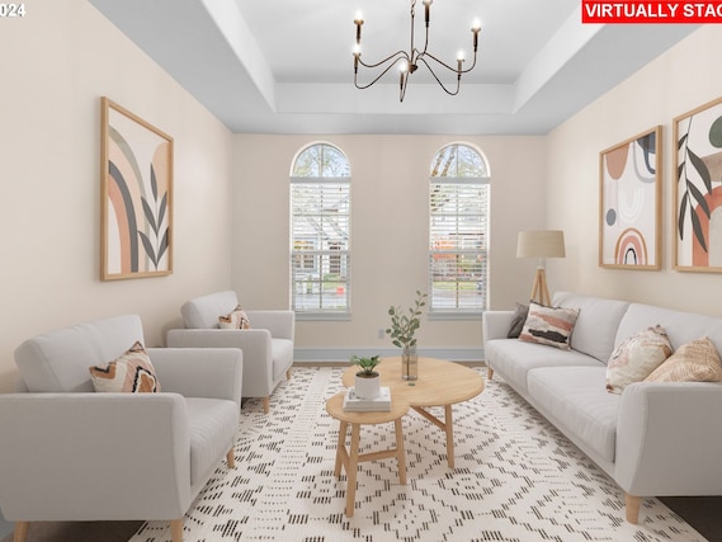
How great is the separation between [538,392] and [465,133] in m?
3.40

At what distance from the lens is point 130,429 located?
69.4 inches

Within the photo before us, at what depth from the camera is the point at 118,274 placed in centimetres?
285

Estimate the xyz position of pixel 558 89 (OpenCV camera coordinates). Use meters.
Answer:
(1.85, -1.69, 3.76)

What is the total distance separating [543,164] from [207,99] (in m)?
4.01

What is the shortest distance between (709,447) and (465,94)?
12.6 feet

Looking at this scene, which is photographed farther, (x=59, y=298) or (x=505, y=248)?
(x=505, y=248)

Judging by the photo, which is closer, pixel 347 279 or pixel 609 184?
pixel 609 184

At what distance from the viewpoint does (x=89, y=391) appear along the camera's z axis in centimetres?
204

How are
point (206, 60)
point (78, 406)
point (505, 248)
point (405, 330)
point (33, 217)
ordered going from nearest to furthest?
point (78, 406), point (33, 217), point (405, 330), point (206, 60), point (505, 248)

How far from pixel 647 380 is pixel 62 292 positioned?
3.38m

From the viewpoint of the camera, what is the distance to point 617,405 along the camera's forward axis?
2.26 m

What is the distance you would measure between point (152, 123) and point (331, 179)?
89.6 inches

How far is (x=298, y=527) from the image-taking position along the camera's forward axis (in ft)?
6.58

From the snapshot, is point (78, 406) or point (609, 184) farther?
point (609, 184)

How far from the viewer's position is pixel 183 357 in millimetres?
2520

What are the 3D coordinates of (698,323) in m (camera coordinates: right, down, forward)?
(2.04, 0.31, 2.41)

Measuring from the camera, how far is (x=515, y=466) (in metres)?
2.54

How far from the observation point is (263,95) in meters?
3.99

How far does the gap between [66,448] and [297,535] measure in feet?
3.55

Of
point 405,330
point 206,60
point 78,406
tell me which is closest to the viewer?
point 78,406

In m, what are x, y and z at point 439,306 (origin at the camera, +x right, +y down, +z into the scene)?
(1.02, 0.46, 5.23)

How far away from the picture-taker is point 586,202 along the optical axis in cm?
420
